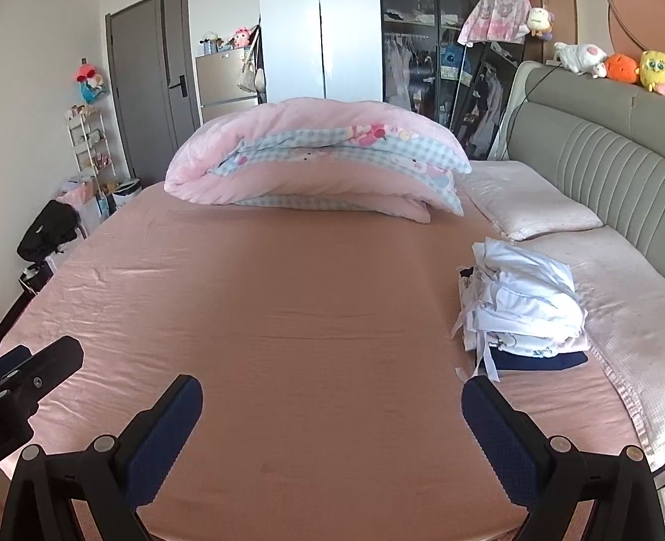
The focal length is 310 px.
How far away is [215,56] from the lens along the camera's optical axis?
163.3 centimetres

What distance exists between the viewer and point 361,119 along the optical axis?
2.561 ft

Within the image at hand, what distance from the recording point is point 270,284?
0.650 m

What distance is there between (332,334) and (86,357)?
51.7 cm

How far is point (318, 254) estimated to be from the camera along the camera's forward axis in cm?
73.8

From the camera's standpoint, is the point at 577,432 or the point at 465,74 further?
the point at 465,74

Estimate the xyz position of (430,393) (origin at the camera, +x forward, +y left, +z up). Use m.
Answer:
(0.419, -0.146, -0.181)

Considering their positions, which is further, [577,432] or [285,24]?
[285,24]

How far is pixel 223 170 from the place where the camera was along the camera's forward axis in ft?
2.836

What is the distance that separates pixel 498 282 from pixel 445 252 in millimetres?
332

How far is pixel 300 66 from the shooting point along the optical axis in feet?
5.400

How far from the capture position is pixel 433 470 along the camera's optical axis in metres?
0.320

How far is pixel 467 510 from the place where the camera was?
10.47 inches

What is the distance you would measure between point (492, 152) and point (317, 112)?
3.938 ft

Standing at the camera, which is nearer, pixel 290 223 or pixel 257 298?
pixel 257 298

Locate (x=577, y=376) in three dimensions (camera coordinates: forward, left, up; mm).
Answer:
(397, -432, -179)

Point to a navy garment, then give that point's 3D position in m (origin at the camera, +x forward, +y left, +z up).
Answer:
(541, 361), at (0.408, -0.343, -0.143)

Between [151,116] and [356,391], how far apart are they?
282.7 centimetres
